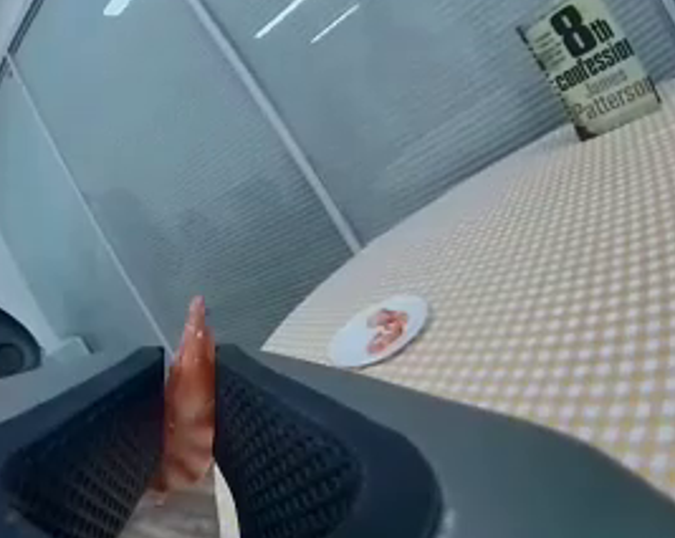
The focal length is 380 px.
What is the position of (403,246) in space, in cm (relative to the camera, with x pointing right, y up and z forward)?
(13.8, 4.6, 85.3)

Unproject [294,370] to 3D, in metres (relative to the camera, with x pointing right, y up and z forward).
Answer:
(-0.010, -0.026, 0.100)

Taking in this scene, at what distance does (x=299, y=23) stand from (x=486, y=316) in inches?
36.75

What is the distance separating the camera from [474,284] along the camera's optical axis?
0.560 m

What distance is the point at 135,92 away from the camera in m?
1.190

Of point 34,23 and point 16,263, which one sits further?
point 16,263

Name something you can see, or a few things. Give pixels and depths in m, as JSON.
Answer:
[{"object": "orange shrimp", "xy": [188, 410], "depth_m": 0.107}, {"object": "plate", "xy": [380, 329], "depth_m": 0.582}]

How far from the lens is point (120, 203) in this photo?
145.3cm

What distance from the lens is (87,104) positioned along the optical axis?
49.99 inches

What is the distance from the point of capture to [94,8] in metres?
1.053

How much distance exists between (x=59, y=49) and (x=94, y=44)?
25.2 cm

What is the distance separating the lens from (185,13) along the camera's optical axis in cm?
101.3

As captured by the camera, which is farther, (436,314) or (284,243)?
(284,243)

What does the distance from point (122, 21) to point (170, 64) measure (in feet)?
0.974

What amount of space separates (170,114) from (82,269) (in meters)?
1.089

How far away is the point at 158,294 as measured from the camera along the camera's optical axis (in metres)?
1.622

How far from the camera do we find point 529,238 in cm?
57.0

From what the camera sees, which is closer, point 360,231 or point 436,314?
point 436,314
